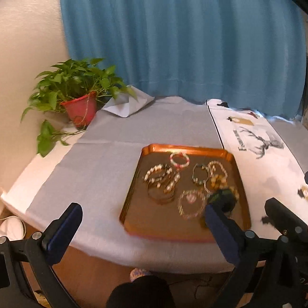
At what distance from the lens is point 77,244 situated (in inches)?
8.65

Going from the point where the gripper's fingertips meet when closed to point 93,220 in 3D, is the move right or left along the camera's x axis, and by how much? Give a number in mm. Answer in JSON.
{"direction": "left", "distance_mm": 109}

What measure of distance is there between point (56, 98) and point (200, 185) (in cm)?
45.5

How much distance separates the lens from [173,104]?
0.672 metres

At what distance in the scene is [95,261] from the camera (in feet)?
1.867

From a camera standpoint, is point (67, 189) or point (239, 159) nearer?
point (67, 189)

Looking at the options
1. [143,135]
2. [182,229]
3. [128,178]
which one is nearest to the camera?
[182,229]

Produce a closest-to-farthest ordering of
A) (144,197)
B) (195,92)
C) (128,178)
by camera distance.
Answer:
(144,197) → (128,178) → (195,92)

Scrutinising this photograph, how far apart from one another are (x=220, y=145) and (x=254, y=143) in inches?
5.70

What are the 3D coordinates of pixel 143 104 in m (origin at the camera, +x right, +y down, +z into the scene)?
(-0.041, -0.216, 0.619)

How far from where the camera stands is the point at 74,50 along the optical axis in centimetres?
52.2

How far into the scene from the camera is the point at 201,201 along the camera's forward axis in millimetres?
275

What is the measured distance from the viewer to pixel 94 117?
0.548 m

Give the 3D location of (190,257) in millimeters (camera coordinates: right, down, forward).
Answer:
(64, 168, 191)

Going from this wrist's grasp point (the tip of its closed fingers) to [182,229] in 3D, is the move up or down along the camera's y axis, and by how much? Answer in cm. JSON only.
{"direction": "down", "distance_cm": 9.3}

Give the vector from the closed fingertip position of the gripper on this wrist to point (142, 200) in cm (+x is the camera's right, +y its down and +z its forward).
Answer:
(-1.4, 5.4, 16.2)

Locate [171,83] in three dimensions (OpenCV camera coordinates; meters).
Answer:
(0.089, -0.348, 0.658)

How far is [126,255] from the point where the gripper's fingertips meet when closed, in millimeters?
157

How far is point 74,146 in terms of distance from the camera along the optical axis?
468mm

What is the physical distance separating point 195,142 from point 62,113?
0.600 m

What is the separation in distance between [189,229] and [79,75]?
57.9 cm

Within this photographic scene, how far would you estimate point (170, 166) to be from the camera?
1.181 ft

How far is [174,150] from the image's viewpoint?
1.317 ft

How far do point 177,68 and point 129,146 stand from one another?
1.518 ft

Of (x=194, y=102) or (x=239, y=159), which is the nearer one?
(x=239, y=159)

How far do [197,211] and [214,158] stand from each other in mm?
169

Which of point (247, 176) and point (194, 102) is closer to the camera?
point (247, 176)
